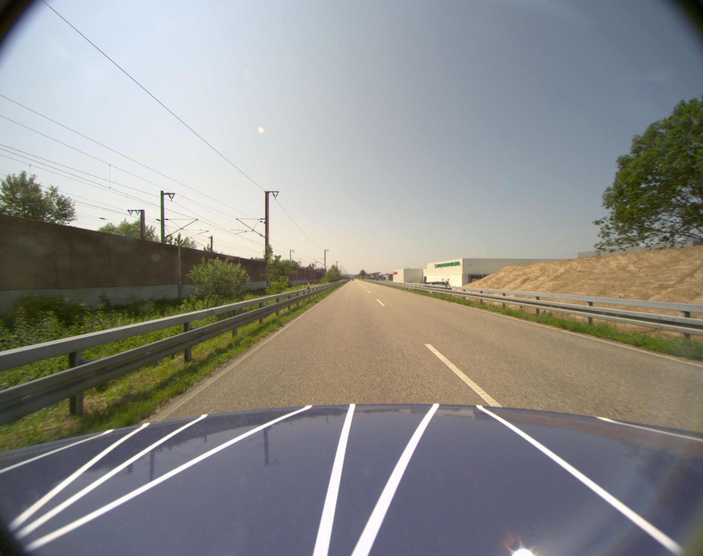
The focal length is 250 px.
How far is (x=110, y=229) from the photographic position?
1766 inches

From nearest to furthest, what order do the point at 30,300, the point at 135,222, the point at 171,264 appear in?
the point at 30,300 < the point at 171,264 < the point at 135,222

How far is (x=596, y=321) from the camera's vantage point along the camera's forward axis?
21.0ft

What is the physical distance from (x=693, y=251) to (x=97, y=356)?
15.9 meters

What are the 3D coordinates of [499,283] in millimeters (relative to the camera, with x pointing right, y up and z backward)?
(9955, -162, -16763)

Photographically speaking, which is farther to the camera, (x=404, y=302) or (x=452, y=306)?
(x=404, y=302)

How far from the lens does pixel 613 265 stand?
10.5 metres

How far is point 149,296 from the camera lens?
1223 centimetres

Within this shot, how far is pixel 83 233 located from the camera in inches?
365

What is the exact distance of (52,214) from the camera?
34197 mm

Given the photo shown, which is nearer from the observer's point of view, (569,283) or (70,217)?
(569,283)

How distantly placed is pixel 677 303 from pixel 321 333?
10.3 metres

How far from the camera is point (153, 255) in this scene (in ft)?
41.0

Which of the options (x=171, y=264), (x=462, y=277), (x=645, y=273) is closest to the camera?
(x=645, y=273)

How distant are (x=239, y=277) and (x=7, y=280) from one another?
21.8ft

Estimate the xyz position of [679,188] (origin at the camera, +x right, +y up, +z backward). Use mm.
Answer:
(19221, 5439, -14534)

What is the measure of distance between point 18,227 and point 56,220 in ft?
125

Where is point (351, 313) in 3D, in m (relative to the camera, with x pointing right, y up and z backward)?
(-0.05, -1.55, -11.57)

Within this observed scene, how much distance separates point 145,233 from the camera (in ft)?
137

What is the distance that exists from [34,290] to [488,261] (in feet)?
239

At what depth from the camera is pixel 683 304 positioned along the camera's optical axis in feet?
22.4

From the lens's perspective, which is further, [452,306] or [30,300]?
[452,306]

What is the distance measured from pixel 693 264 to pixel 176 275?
71.9 feet
